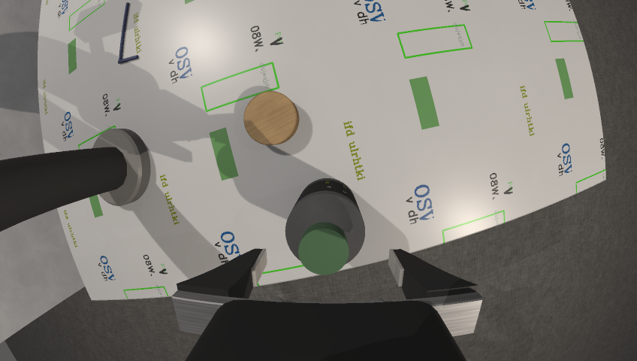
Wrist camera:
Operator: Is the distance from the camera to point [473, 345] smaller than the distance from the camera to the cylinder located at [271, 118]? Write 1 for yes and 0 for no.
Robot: 0
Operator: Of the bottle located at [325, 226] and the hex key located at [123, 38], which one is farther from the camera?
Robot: The hex key
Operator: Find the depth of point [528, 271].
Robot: About 43.2 inches
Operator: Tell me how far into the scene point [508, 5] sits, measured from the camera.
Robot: About 9.3 inches
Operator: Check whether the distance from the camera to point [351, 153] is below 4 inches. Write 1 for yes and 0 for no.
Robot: 0
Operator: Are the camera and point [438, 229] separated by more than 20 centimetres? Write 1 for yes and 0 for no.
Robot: 1
